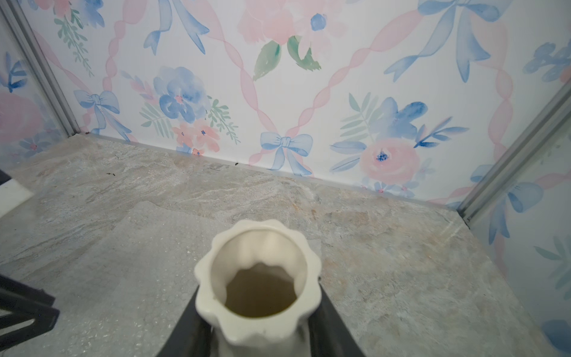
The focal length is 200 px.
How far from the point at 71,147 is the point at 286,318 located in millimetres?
777

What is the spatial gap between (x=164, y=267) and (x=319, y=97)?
45.4cm

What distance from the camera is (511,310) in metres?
0.387

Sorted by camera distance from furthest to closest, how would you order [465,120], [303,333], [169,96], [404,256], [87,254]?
[169,96] > [465,120] > [404,256] > [87,254] > [303,333]

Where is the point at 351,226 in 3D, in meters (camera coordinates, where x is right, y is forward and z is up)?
(0.150, 0.475, -0.104)

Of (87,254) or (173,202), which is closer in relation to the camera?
(87,254)

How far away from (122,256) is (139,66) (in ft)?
1.419

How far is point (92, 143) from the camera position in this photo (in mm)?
559

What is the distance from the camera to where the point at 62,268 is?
0.989 ft

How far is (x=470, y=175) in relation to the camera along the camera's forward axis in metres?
0.539

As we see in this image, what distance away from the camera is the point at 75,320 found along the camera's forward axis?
25.7 centimetres

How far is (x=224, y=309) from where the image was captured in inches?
2.57

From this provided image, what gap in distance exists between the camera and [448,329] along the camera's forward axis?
0.341 meters

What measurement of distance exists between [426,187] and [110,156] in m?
0.867

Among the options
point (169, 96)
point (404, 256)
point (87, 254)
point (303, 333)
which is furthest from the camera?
point (169, 96)

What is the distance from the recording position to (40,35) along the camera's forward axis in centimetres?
47.6

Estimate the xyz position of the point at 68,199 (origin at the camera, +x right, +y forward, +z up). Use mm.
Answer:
(-464, 401, -43)

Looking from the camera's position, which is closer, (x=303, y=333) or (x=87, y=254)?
(x=303, y=333)

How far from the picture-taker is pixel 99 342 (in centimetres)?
24.6

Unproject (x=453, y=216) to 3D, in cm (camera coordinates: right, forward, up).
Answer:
(44.0, 56.0, -9.4)

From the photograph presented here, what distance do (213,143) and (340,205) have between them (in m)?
0.388

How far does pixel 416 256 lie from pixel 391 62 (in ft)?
1.245
